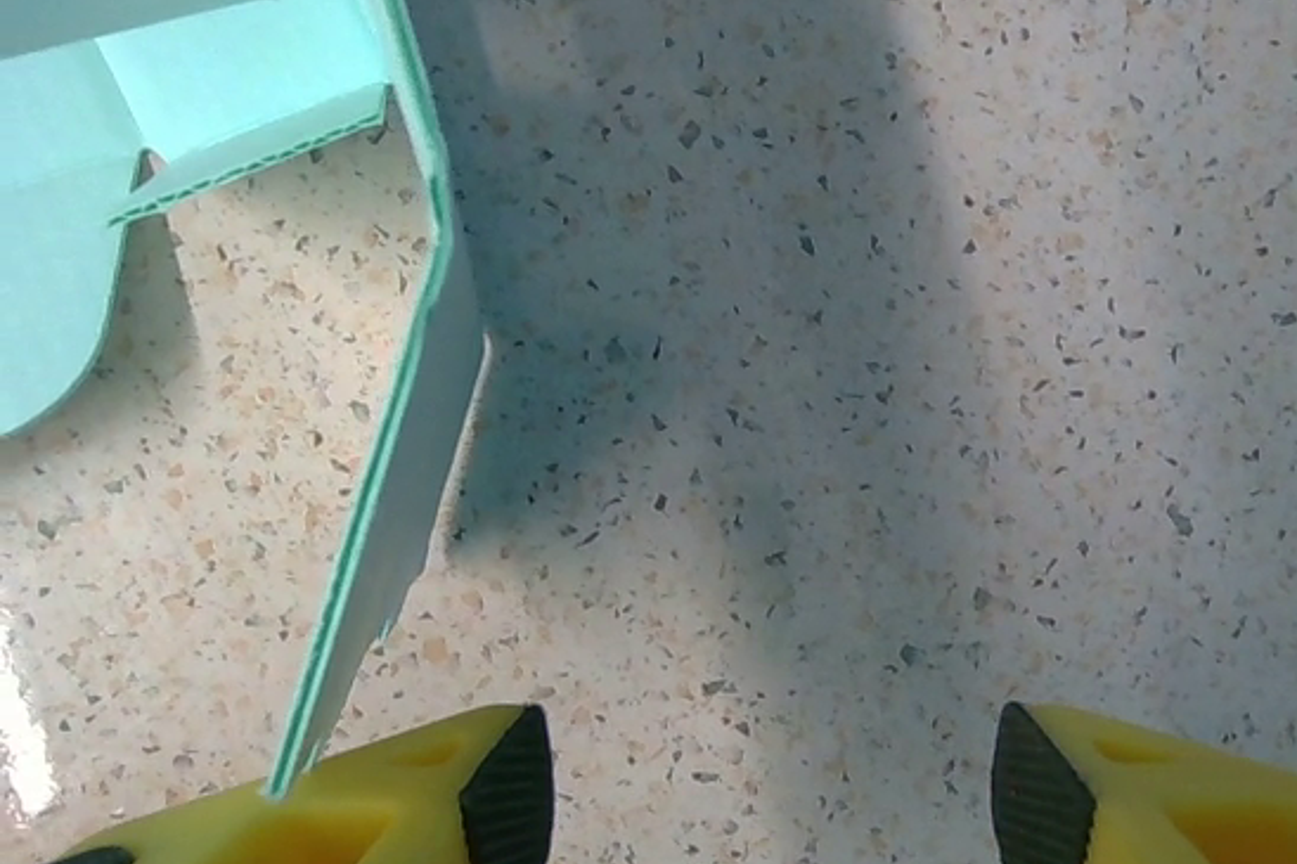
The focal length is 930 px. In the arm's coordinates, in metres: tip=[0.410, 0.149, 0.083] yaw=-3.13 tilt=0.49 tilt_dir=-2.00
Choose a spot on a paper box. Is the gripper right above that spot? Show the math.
Paper box: pixel (202, 17)
Going straight down, the gripper lands at: (681, 596)
Error right in the picture ~ -0.075 m
Error up in the picture ~ 0.096 m
Picture right, in the arm's axes = (cos(yaw), sin(yaw)) = (cos(-3.13), sin(-3.13)) = (-1.000, -0.012)
Picture up, in the arm's axes = (-sin(yaw), cos(yaw)) = (0.012, -1.000)
Move = error right * picture right + error up * picture up = -0.075 * (-1.000, -0.012) + 0.096 * (0.012, -1.000) = (0.076, -0.095) m
Goal = tip + move = (0.410, 0.149) + (0.076, -0.095) = (0.486, 0.054) m
Distance to move = sqrt(0.076**2 + (-0.095)**2) = 0.122 m
Lined up (within 0.02 m)? 0.122 >= 0.02, so no
